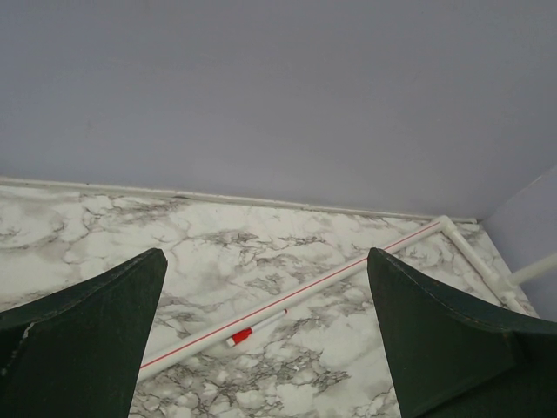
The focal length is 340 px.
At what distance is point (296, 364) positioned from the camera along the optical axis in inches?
20.14

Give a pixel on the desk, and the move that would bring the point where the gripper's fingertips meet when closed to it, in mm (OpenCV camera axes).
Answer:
[104,226], offset (-270, 3, 383)

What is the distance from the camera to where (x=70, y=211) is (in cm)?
52.7

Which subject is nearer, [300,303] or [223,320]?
[223,320]

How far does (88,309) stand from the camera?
0.300 feet

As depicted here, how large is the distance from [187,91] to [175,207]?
21.5cm

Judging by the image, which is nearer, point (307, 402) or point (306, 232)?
point (307, 402)

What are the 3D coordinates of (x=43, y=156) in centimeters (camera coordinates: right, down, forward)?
(-36.1, -8.7, 51.3)

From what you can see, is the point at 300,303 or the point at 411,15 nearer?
the point at 411,15

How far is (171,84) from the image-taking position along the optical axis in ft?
1.485

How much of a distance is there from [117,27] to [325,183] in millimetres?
438

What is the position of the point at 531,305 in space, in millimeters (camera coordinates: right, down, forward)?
(600, 221, 810)

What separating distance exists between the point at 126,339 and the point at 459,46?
552mm

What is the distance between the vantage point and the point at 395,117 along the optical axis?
1.878 feet

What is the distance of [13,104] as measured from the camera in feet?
1.433

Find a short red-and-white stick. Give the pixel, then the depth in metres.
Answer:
(248, 331), 0.505 metres

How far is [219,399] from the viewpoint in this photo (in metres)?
0.446

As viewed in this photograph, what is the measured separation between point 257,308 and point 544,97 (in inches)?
24.27

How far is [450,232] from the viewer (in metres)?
0.822
